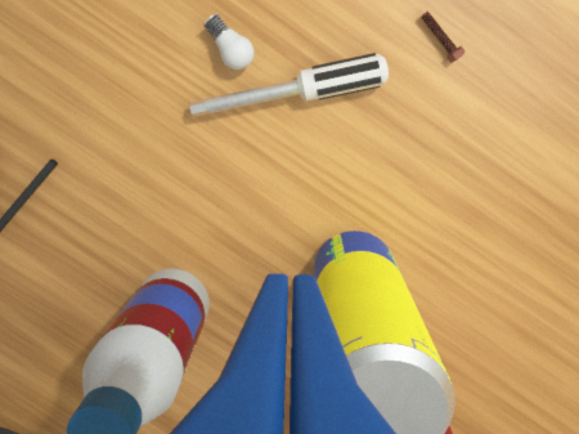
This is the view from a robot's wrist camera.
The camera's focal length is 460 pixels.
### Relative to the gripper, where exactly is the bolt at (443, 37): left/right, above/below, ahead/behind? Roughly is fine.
Right 86 mm / up 13 mm / forward 204 mm

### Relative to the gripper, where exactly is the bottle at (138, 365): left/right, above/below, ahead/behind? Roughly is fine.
Left 76 mm / down 122 mm / forward 81 mm

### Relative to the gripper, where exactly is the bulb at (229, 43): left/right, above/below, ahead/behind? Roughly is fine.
Left 39 mm / up 11 mm / forward 194 mm

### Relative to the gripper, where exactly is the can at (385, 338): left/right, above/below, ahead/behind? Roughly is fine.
Right 37 mm / down 74 mm / forward 58 mm

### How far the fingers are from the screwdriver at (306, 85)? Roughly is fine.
186 mm

